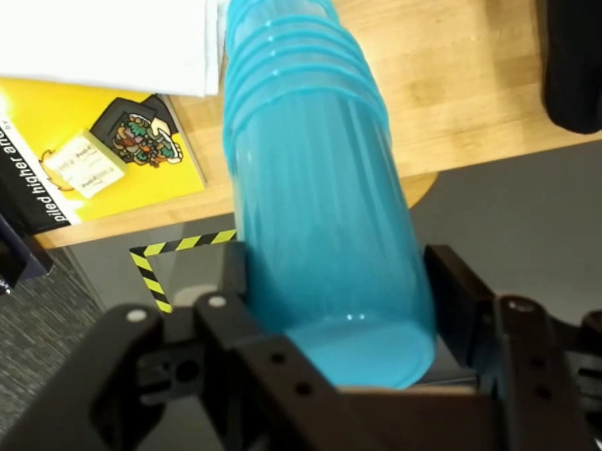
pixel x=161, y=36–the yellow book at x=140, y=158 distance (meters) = 0.121
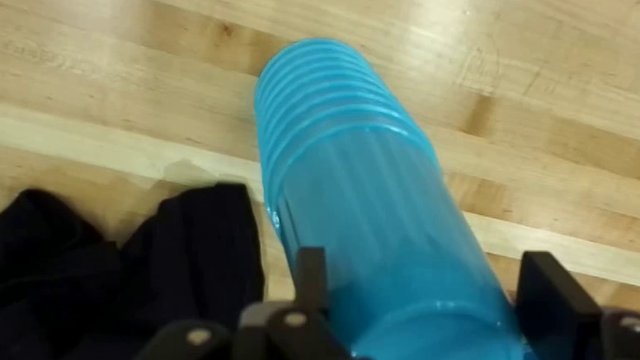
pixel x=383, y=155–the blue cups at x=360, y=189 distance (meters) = 0.020
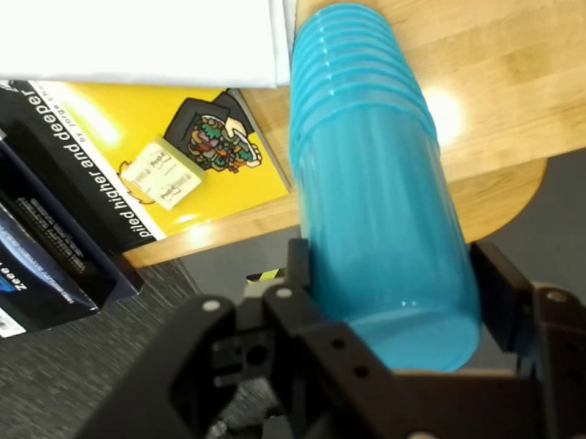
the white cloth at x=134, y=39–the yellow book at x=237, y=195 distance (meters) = 0.151
